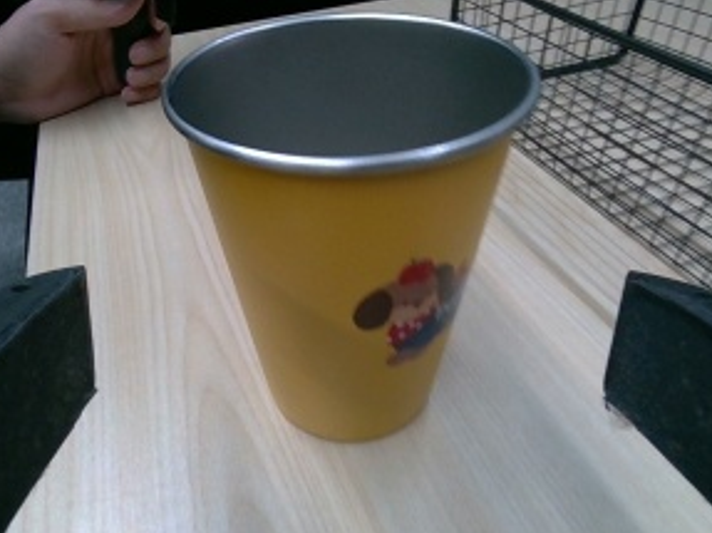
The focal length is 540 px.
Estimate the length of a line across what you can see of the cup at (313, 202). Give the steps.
Actual size ~ 7.0 cm
Edge pixels: (193, 158), (473, 261)
Size in the image = sqrt((473 - 193)**2 + (261 - 158)**2) = 298 px
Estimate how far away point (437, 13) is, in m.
0.500
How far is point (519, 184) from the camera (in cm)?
28.1
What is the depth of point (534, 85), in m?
0.113
